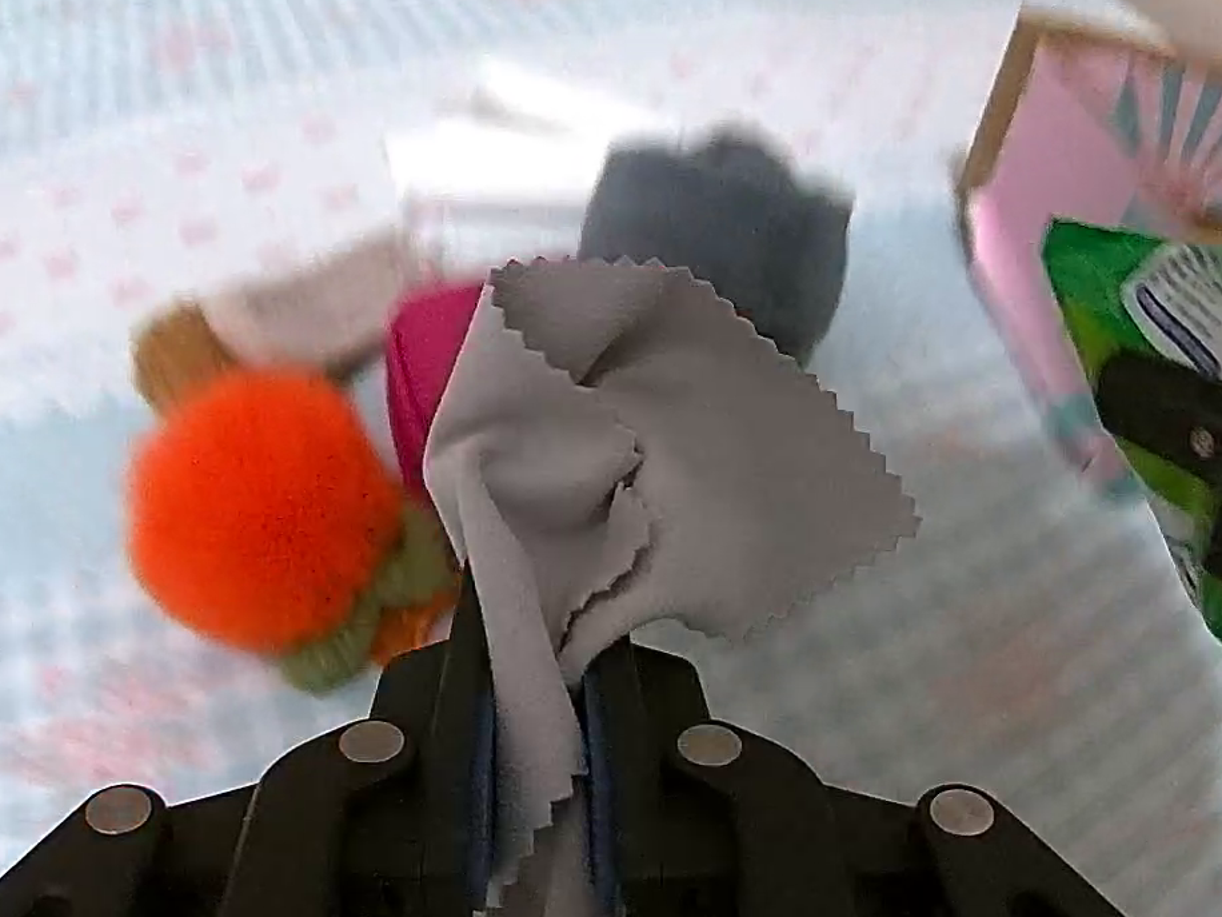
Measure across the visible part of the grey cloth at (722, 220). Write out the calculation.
Actual size ≈ 9.2 cm
Endpoints: (606, 164), (842, 278)
Size in pixels = √((842 - 606)² + (278 - 164)²) = 262 px
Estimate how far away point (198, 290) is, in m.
0.303
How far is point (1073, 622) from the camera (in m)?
0.237
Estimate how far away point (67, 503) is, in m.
0.242
